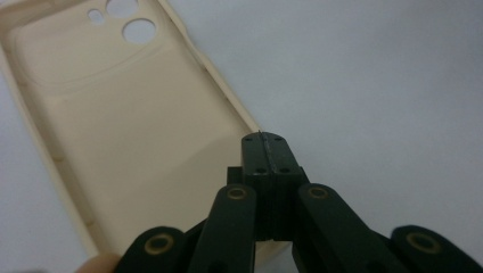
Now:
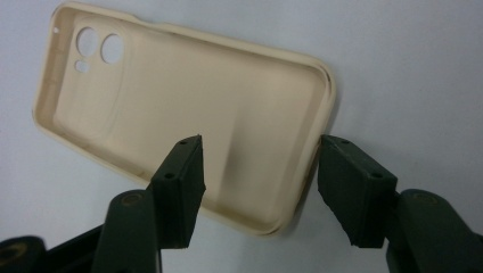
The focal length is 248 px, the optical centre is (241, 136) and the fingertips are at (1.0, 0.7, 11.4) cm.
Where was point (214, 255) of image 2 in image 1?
out of view
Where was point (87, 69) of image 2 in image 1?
[98, 24]
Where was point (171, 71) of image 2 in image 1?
[177, 92]
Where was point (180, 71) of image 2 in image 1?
[185, 98]
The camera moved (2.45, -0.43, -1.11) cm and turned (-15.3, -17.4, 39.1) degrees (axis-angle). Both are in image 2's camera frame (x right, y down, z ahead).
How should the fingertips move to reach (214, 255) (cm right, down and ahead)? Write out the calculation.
In image 1: out of view, so can't triangulate
Depth by eye ≈ 13.3 cm
Right of the camera = (x - centre x) × depth / focal length = (214 - 241) × 13.3 / 248 = -1.4 cm
Down from the camera = (y - centre y) × depth / focal length = (255 - 136) × 13.3 / 248 = 6.4 cm
From the fingertips = (right, down, depth) - fingertips = (-1.4, 6.4, 13.3) - (1.0, 0.7, 11.4) = (-2.4, 5.7, 1.9) cm
Between the fingers? no
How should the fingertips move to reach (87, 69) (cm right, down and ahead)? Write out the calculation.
In image 1: (98, 24)
Lens distortion: small
Corrected for the turn = (98, 24) rotated by (15.3, 17.4, -39.1) degrees = (117, 56)
Shift in x = 117 - 87 = 30 px
Pixels from centre = 117 - 241 = -124 px
Depth = (focal length × move right - pixels from centre × move ahead) / shift = (248 × 2.45 - (-124) × (-1.11)) / 30 = (607.6 - 137.64) / 30 = 469.96 / 30 = 15.7 cm
Right of the camera ≈ -9.9 cm
Down from the camera ≈ -4.3 cm
From the fingertips = (right, down, depth) - fingertips = (-9.9, -4.3, 15.7) - (1.0, 0.7, 11.4) = (-10.9, -5.0, 4.3) cm
Between the fingers? no
